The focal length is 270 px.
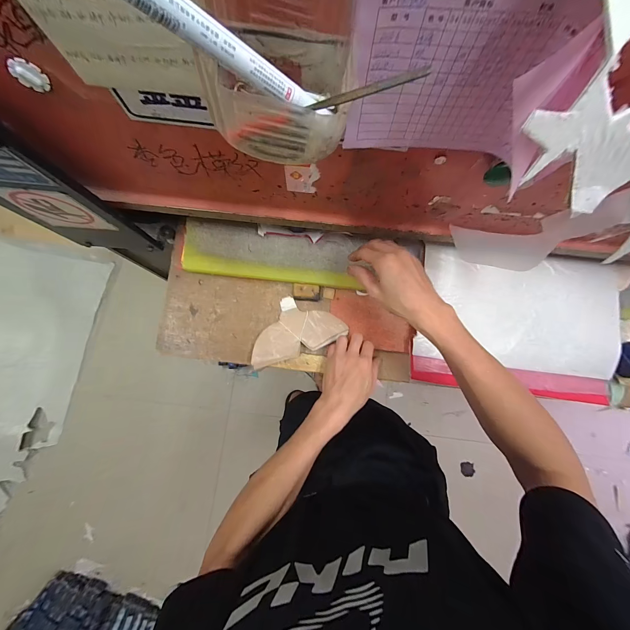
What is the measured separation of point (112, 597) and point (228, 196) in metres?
1.818

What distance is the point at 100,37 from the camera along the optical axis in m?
0.212

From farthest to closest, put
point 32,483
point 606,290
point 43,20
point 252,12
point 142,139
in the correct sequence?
point 32,483, point 606,290, point 142,139, point 43,20, point 252,12

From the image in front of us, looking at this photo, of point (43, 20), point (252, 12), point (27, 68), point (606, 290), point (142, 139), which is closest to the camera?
point (252, 12)

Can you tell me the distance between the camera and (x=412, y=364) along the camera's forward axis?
501mm

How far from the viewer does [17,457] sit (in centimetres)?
126.3

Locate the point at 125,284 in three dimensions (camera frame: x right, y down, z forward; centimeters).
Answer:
(-102.4, -16.7, 148.4)

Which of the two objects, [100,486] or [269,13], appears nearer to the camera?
[269,13]

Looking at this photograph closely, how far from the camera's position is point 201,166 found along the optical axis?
0.354 metres

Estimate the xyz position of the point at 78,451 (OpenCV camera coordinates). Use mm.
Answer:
(-1175, 677, 1362)

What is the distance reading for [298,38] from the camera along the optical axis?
20.2 cm

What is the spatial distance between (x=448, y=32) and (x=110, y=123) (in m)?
0.336

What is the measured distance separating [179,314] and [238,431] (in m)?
1.069

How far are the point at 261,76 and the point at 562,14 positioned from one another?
0.650ft

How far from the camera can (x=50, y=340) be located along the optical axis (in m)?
1.321

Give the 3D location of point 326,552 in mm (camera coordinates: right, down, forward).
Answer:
(12, 244, 283)

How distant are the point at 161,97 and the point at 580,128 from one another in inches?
12.98

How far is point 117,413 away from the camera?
1.446m

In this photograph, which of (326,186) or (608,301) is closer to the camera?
(326,186)

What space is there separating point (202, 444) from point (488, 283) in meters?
1.471

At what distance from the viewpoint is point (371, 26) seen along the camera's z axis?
0.187 m

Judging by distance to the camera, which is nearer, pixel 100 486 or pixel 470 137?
pixel 470 137

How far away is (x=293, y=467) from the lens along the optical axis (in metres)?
0.393
